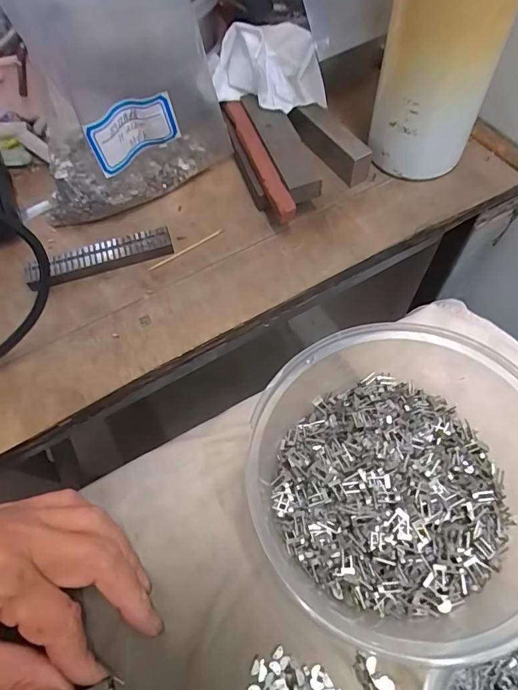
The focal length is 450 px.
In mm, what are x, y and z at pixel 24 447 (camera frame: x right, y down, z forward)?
(-135, 59, 258)

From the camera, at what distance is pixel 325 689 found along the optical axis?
212mm

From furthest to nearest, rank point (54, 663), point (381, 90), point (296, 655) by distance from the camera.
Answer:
point (381, 90) → point (296, 655) → point (54, 663)

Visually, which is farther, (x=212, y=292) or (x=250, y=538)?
(x=212, y=292)

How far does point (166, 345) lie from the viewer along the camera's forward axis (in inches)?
10.90

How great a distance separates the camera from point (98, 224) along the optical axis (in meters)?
0.33

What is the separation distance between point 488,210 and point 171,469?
289 mm

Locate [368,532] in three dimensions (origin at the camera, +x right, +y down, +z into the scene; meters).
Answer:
(0.048, 0.082, 0.197)

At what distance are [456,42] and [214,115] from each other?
7.00 inches

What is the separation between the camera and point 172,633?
0.748 feet

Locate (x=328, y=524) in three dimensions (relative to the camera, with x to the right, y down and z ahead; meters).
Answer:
(0.031, 0.080, 0.202)

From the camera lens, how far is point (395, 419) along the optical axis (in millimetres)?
231

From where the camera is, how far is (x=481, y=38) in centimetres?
25.1

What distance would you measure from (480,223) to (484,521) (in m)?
0.22

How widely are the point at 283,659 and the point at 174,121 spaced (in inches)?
12.33

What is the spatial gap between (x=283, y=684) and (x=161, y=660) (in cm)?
6.1

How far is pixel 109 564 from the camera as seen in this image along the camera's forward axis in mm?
210

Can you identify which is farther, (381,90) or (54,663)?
(381,90)

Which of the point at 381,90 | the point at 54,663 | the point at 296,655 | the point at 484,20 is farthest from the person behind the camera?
the point at 381,90

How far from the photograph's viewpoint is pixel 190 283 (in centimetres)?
30.2

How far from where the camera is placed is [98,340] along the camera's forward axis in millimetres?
282

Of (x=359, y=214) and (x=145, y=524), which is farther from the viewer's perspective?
(x=359, y=214)

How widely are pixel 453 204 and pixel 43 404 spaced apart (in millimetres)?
300
